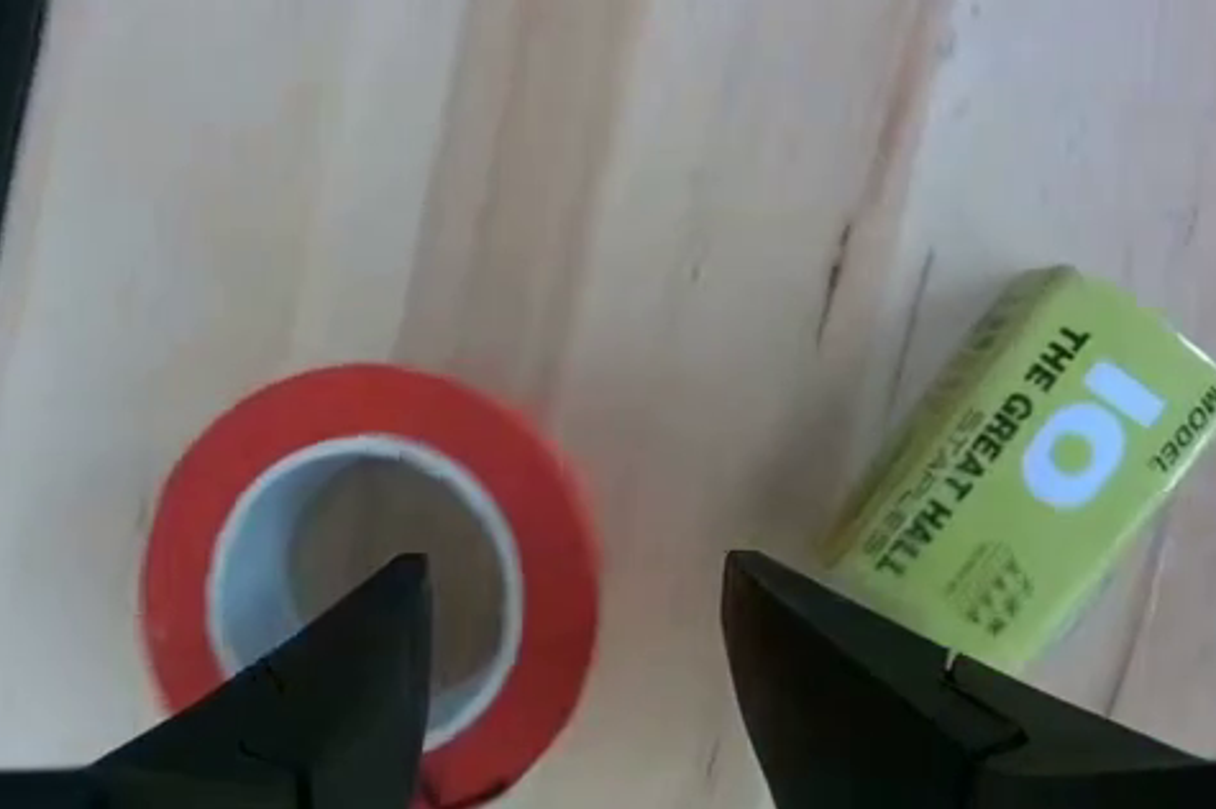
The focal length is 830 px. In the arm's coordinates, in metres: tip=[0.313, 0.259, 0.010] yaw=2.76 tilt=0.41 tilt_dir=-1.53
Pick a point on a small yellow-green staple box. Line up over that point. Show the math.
Small yellow-green staple box: at (1035, 487)
Going straight down, the gripper lands at: (595, 601)
Offset right in the picture ≈ 0.054 m
Offset up in the picture ≈ 0.015 m
Picture right, in the arm's axes = (cos(yaw), sin(yaw)) = (cos(2.76), sin(2.76)) = (-0.928, 0.372)
Picture up, in the arm's axes = (-sin(yaw), cos(yaw)) = (-0.372, -0.928)
Move = offset right × picture right + offset up × picture up = 0.054 × (-0.928, 0.372) + 0.015 × (-0.372, -0.928) = (-0.056, 0.006) m
Goal = tip + move = (0.313, 0.259) + (-0.056, 0.006) = (0.257, 0.265) m
Length of the move = √((-0.056)² + 0.006²) = 0.056 m
Already lined up (within 0.02 m)? 0.056 ≥ 0.02, so no
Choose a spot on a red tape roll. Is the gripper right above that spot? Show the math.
Red tape roll: at (556, 564)
Going straight down, the gripper lands at: (595, 601)
Offset right in the picture ≈ -0.004 m
Offset up in the picture ≈ 0.006 m
Picture right, in the arm's axes = (cos(yaw), sin(yaw)) = (cos(2.76), sin(2.76)) = (-0.928, 0.372)
Picture up, in the arm's axes = (-sin(yaw), cos(yaw)) = (-0.372, -0.928)
Move = offset right × picture right + offset up × picture up = -0.004 × (-0.928, 0.372) + 0.006 × (-0.372, -0.928) = (0.001, -0.007) m
Goal = tip + move = (0.313, 0.259) + (0.001, -0.007) = (0.314, 0.252) m
Length of the move = √(0.001² + (-0.007)²) = 0.007 m
Lined up (within 0.02 m)? 0.007 < 0.02, so yes
